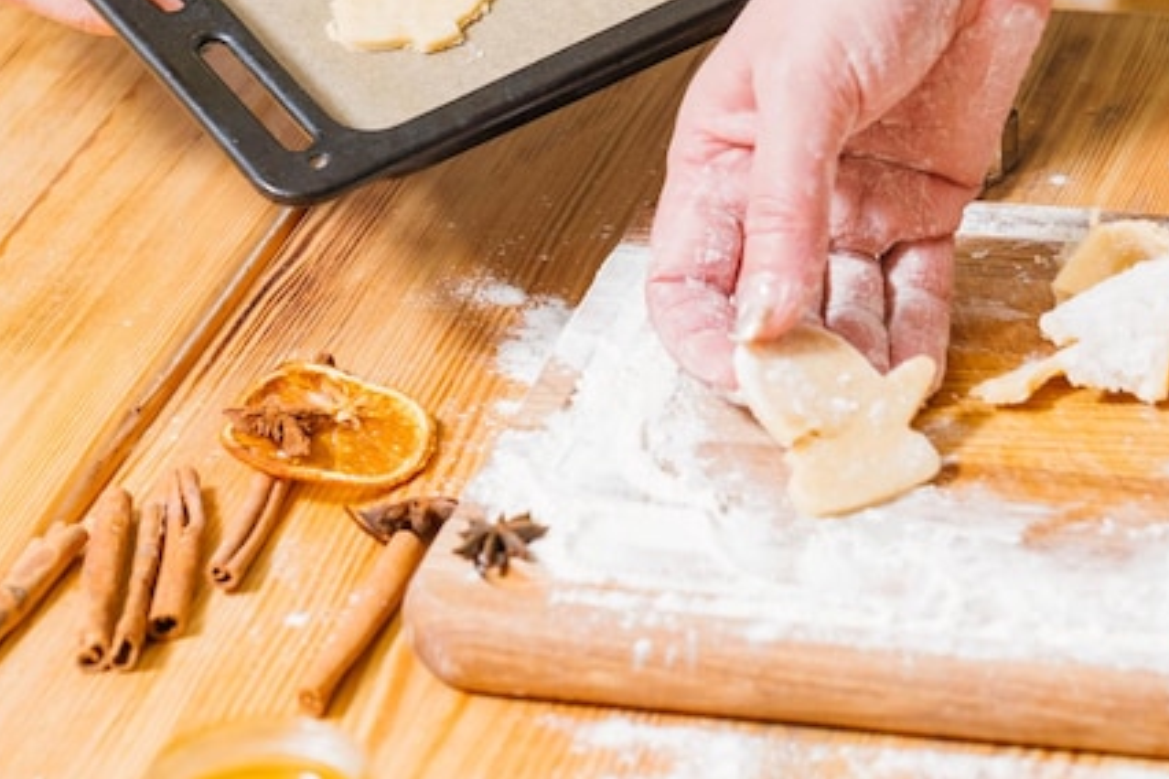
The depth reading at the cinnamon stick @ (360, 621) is 103.6 centimeters.
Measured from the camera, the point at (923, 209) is 111.4 centimeters away.
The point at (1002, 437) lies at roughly 104.6 centimeters from the camera.
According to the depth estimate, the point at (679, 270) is 107.3 centimeters from the camera.
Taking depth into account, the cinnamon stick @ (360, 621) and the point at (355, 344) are 15.0 centimeters apart.
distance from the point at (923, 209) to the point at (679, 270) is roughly 9.3 centimeters
